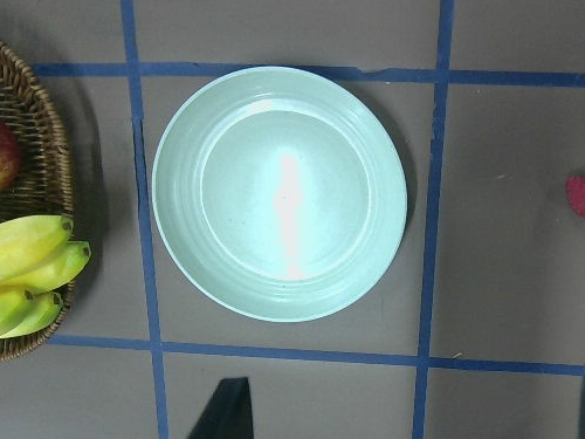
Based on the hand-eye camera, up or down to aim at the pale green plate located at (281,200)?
Up in the wrist-cam view.
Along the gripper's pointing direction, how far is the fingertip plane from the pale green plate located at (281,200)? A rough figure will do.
Still 286 mm.
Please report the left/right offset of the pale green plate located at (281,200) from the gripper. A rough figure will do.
93 mm to the left or so.
